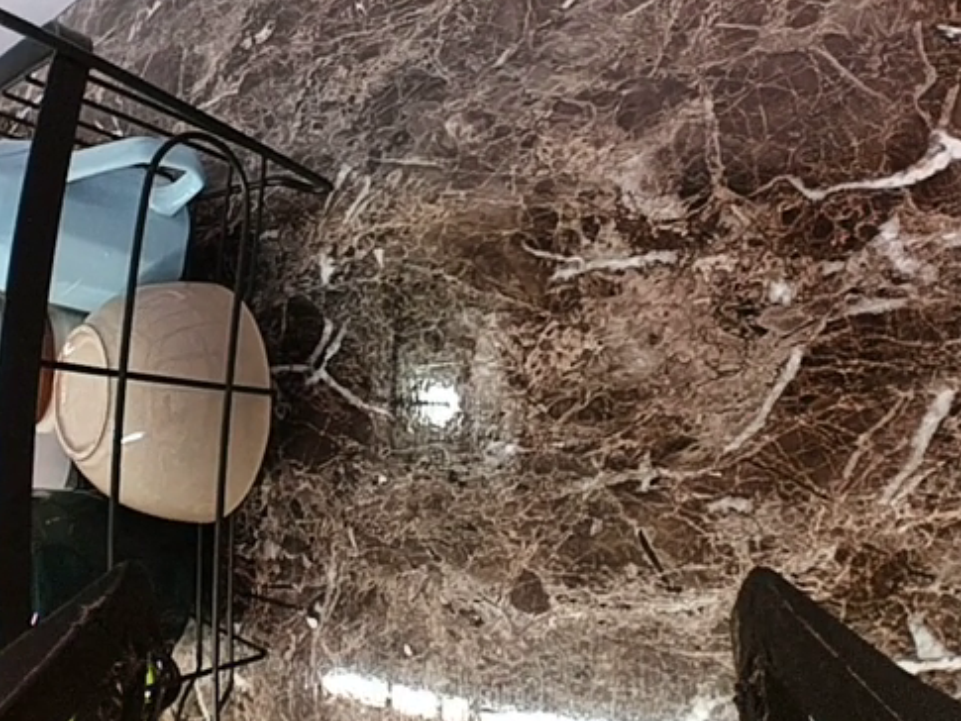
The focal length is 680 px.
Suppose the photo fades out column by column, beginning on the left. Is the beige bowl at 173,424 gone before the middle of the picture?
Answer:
Yes.
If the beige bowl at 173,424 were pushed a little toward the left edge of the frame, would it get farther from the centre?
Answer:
Yes.
